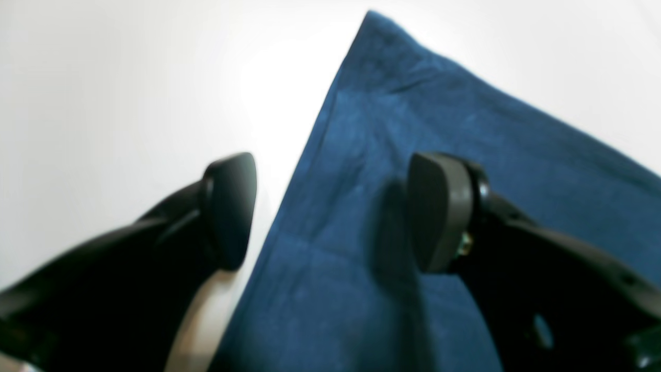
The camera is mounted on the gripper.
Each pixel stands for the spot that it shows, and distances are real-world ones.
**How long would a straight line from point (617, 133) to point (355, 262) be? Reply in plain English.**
Between point (617, 133) and point (355, 262), the distance is 160 mm.

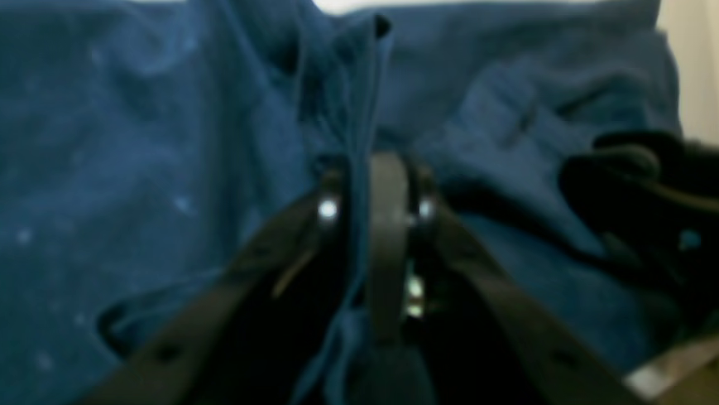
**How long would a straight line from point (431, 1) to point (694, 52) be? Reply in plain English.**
Between point (431, 1) and point (694, 52), the distance is 277 mm.

